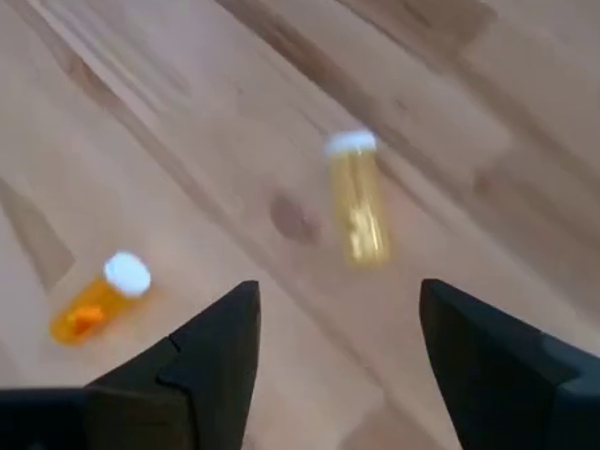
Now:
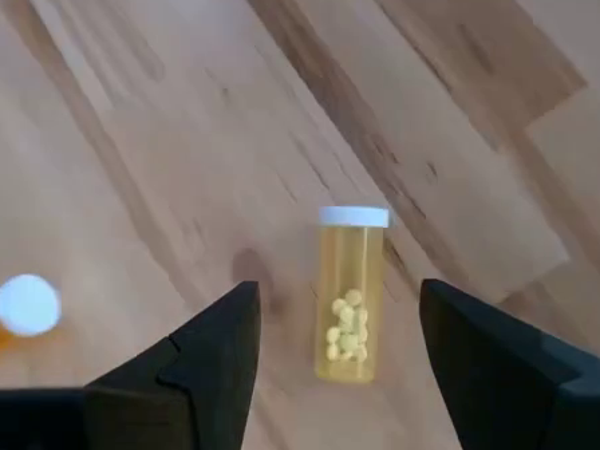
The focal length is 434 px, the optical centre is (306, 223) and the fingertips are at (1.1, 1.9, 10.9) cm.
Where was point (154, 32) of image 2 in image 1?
[176, 58]
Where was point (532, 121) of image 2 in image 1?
[463, 47]
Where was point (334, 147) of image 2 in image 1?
[326, 107]
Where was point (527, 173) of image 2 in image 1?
[468, 86]
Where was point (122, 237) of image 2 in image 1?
[184, 210]
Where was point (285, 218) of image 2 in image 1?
[301, 167]
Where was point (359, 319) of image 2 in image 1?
[370, 221]
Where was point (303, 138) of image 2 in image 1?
[302, 106]
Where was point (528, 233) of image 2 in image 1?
[481, 128]
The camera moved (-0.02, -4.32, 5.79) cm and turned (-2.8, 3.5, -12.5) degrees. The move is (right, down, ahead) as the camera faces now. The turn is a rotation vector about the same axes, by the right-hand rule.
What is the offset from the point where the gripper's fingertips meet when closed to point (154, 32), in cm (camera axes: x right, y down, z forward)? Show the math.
In image 1: (176, 58)
Lens distortion: small
Corrected for the turn = (176, 58) rotated by (2.8, -3.5, 12.5) degrees = (187, 2)
Parallax in x = 187 - 154 = 33 px
Pixels from centre = 187 - 306 = -119 px
Depth = (focal length × move right - pixels from centre × move ahead) / parallax = (434 × (-0.02) - (-119) × 5.79) / 33 = (-8.68 - (-689.01)) / 33 = 680.33 / 33 = 20.6 cm
Right of the camera = (x - centre x) × depth / focal length = (154 - 306) × 20.6 / 434 = -7.2 cm
Down from the camera = (y - centre y) × depth / focal length = (32 - 223) × 20.6 / 434 = -9.1 cm
From the fingertips = (right, down, depth) - fingertips = (-7.2, -9.1, 20.6) - (1.1, 1.9, 10.9) = (-8.3, -11.0, 9.7) cm
Between the fingers? no
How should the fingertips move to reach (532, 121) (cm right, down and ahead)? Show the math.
In image 1: (463, 47)
Lens distortion: small
Corrected for the turn = (463, 47) rotated by (2.8, -3.5, 12.5) degrees = (473, 62)
Parallax in x = 473 - 532 = -59 px
Pixels from centre = 473 - 306 = 167 px
Depth = (focal length × move right - pixels from centre × move ahead) / parallax = (434 × (-0.02) - 167 × 5.79) / (-59) = (-8.68 - 966.93) / (-59) = -975.61 / (-59) = 16.5 cm
Right of the camera = (x - centre x) × depth / focal length = (532 - 306) × 16.5 / 434 = 8.6 cm
Down from the camera = (y - centre y) × depth / focal length = (121 - 223) × 16.5 / 434 = -3.9 cm
From the fingertips = (right, down, depth) - fingertips = (8.6, -3.9, 16.5) - (1.1, 1.9, 10.9) = (7.5, -5.8, 5.6) cm
Between the fingers? no
